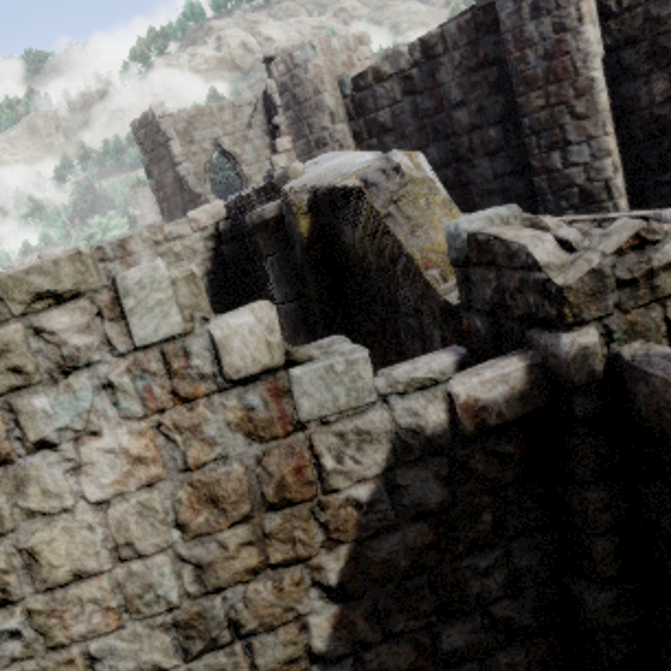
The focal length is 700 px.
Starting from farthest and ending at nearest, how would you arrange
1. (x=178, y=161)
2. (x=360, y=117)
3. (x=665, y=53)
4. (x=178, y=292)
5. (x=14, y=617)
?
(x=178, y=161), (x=360, y=117), (x=665, y=53), (x=178, y=292), (x=14, y=617)

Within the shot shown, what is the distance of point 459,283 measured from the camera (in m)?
5.77

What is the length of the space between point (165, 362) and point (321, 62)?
1231 cm

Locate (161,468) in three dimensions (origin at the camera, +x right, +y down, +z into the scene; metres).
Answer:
(-1.12, 0.85, 4.29)

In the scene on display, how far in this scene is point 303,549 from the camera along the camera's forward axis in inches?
183

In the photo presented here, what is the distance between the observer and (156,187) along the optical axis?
82.8 ft

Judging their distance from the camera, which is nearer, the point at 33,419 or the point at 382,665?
the point at 33,419

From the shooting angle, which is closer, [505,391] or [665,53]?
[505,391]

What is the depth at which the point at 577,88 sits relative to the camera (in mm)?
12462

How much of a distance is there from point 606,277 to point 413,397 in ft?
4.40

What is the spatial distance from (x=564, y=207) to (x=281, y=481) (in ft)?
32.7

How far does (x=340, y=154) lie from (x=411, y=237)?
290 cm

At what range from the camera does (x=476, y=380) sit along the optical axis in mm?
4825

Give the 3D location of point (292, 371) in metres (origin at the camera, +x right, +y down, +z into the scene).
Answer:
(-0.29, 0.25, 4.52)

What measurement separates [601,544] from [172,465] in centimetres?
294

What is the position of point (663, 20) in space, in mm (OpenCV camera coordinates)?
(4609, -4449, 11936)

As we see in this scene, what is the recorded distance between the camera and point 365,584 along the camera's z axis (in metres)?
4.81

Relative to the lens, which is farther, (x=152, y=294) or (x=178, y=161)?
(x=178, y=161)

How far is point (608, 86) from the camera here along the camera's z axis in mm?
12496

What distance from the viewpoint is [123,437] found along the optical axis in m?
4.22

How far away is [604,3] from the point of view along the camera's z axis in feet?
40.4

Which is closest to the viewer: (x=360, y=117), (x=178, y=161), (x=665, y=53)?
(x=665, y=53)

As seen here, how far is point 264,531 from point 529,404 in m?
1.95
